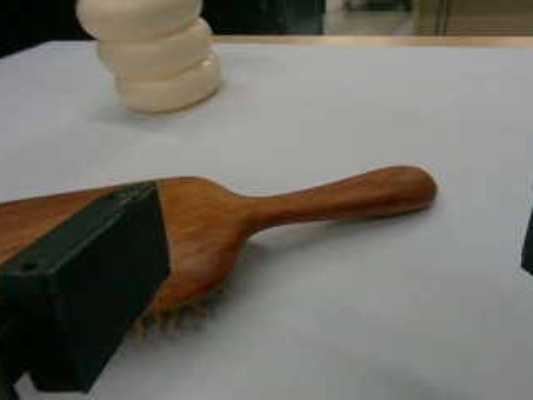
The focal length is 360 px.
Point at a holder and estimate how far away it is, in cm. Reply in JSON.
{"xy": [154, 57], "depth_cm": 30.4}
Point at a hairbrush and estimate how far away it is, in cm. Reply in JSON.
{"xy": [217, 217], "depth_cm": 16.1}
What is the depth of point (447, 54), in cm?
36.3
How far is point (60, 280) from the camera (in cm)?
5.7
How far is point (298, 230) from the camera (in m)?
0.196
